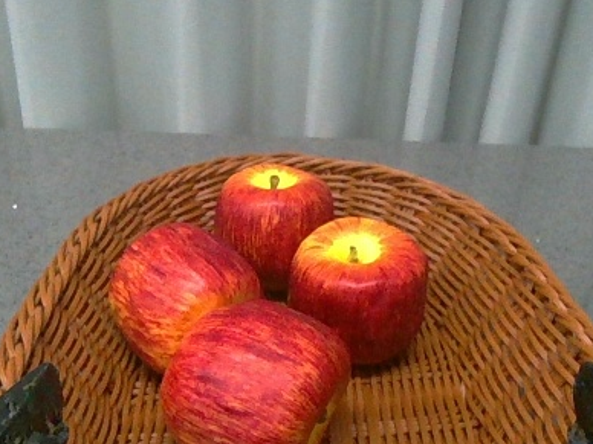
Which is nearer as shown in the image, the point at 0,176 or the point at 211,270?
the point at 211,270

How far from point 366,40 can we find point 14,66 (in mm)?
359

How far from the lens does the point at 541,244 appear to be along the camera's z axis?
0.46m

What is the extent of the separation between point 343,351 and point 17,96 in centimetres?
54.0

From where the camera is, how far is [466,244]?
1.123 feet

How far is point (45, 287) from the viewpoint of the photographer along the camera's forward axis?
264mm

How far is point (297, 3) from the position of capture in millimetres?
598

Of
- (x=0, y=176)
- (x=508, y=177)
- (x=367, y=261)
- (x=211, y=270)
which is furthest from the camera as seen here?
(x=508, y=177)

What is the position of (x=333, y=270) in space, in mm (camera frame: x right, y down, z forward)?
(17, 23, 282)

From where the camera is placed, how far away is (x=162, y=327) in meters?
0.26

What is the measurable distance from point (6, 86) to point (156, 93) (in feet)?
0.55

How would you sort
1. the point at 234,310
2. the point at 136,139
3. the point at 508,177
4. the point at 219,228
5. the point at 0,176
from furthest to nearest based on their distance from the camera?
1. the point at 136,139
2. the point at 508,177
3. the point at 0,176
4. the point at 219,228
5. the point at 234,310

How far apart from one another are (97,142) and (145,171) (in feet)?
0.31

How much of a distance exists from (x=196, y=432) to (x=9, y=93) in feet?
1.79

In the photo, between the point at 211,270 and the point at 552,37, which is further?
the point at 552,37

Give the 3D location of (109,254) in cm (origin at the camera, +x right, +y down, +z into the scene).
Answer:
(-9.9, 1.7, 31.5)

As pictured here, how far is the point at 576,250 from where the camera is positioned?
0.45 m

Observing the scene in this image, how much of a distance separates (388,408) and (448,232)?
4.58 inches

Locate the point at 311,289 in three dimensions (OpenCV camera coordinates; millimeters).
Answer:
(6, 31, 285)

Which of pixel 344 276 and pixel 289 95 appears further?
pixel 289 95

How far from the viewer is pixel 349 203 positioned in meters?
0.39

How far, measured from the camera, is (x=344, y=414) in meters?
0.28

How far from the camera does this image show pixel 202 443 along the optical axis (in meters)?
0.22
